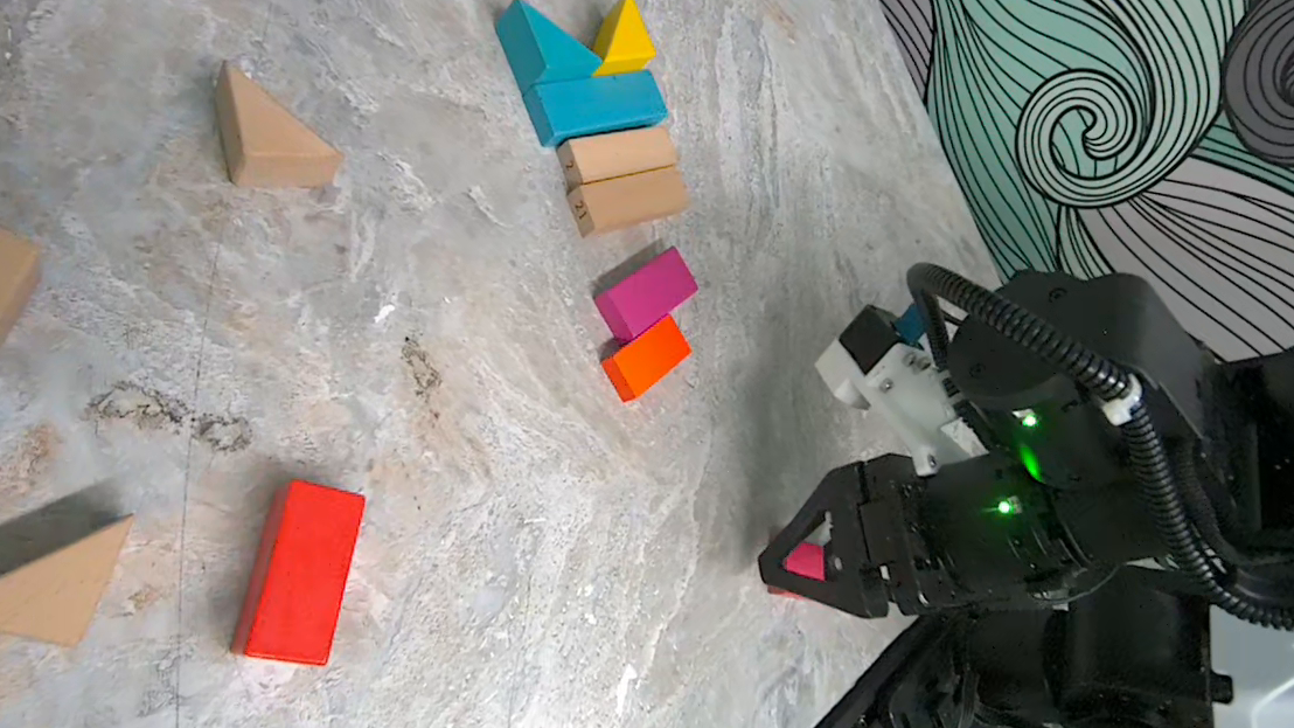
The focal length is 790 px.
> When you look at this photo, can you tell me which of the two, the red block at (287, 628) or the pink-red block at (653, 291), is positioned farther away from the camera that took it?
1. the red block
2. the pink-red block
2
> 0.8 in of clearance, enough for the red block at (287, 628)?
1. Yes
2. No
2
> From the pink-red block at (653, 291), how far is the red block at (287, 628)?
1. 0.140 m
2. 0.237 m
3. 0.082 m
2
